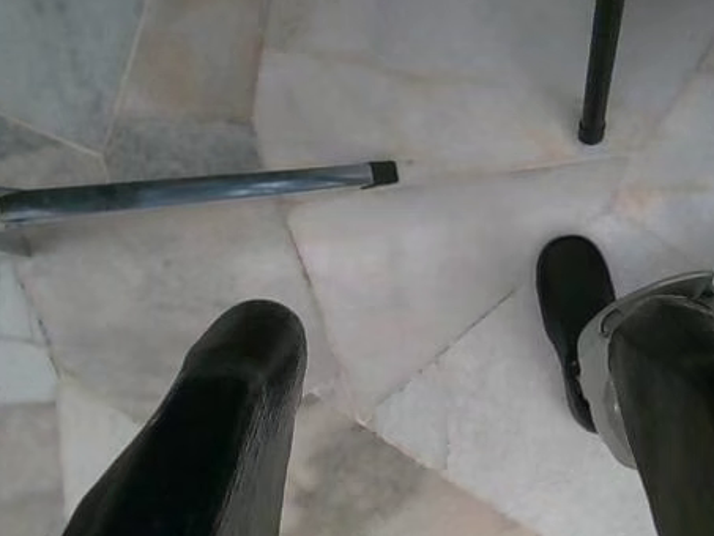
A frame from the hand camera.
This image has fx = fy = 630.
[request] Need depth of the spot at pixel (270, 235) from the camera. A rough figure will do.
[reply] 62 cm.
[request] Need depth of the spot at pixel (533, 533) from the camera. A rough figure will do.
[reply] 58 cm.
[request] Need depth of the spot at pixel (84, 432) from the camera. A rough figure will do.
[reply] 67 cm.
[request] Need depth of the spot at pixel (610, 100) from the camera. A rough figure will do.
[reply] 55 cm.
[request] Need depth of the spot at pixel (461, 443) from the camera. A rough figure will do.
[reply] 59 cm.
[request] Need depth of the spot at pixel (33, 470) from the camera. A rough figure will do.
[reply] 68 cm.
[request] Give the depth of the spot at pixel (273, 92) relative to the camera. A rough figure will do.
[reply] 61 cm.
